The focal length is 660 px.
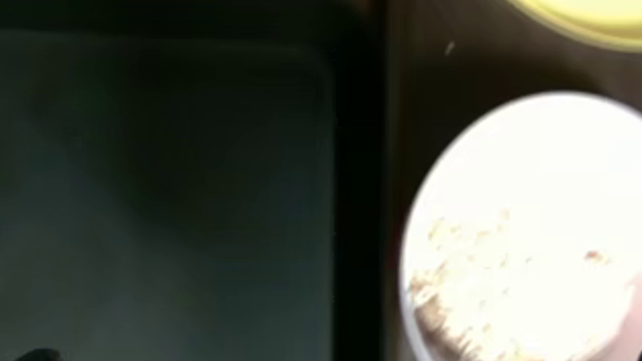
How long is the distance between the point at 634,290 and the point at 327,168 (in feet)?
0.451

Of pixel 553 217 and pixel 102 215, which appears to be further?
pixel 553 217

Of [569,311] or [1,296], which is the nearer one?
[1,296]

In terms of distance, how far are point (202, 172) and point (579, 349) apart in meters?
0.163

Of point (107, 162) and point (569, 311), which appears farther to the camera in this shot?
point (569, 311)

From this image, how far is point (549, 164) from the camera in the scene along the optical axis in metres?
0.253

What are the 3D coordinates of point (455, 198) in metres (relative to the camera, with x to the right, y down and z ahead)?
(0.052, 0.007, 0.251)

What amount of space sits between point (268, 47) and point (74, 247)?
3.97 inches

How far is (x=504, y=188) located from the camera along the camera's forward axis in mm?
256

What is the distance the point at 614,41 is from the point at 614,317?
11.3 centimetres

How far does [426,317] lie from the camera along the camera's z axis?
250 mm

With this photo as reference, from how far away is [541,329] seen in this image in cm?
26.0

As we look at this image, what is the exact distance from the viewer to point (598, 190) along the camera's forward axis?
26.6cm

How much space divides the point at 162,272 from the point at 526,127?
5.58 inches

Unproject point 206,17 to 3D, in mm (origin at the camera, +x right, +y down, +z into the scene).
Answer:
(-41, -58, 237)

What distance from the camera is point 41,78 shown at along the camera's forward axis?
239mm

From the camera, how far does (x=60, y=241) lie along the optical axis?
238mm

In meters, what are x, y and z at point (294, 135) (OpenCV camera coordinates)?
(-0.010, -0.017, 0.254)

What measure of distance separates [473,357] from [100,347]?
13.6cm

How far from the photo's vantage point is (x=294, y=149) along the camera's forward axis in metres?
0.254

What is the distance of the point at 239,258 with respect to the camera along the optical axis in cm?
24.8
